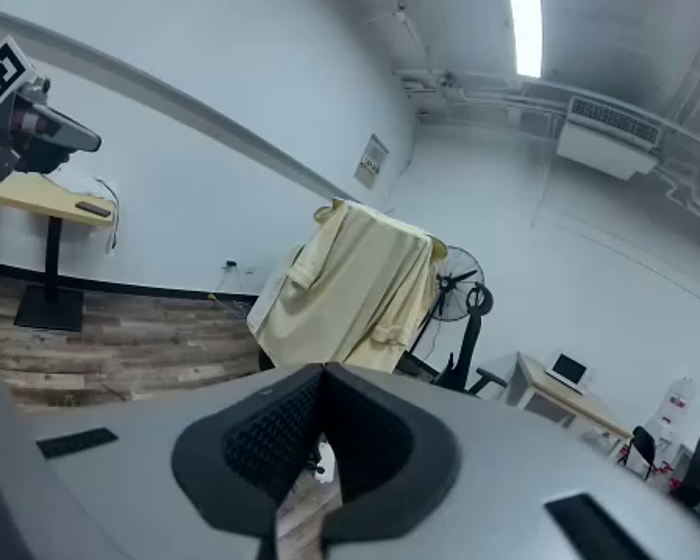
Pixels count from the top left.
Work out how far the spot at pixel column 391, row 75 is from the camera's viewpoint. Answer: Approx. 2.090m
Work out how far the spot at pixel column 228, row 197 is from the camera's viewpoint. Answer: Approx. 1.634m
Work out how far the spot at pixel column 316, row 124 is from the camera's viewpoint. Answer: Approx. 1.774m
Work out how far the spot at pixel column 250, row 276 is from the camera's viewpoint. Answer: Approx. 2.164m
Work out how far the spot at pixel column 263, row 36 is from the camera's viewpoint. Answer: Approx. 1.070m
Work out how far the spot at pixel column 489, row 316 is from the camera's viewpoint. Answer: Approx. 2.463m
